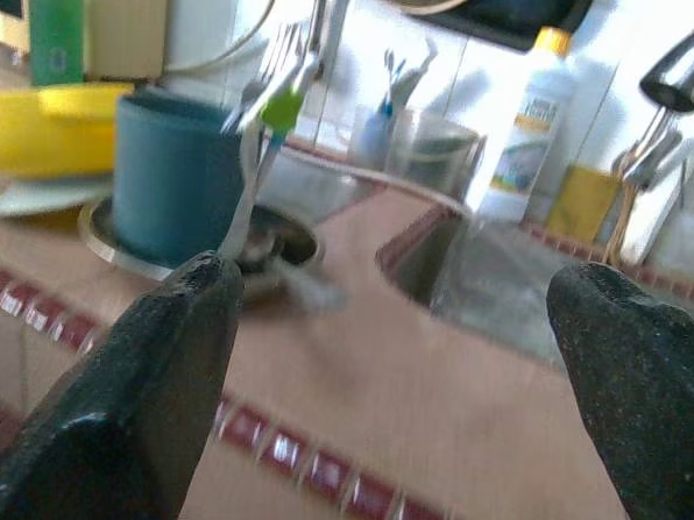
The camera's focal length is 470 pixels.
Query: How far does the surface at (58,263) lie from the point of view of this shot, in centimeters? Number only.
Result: 26.9
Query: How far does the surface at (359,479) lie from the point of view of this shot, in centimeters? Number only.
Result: 18.6
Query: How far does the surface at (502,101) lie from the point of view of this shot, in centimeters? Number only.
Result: 56.5
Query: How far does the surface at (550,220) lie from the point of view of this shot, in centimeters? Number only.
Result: 62.2
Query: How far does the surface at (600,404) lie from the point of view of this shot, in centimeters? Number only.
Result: 7.9
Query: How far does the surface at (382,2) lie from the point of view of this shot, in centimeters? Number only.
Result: 66.0
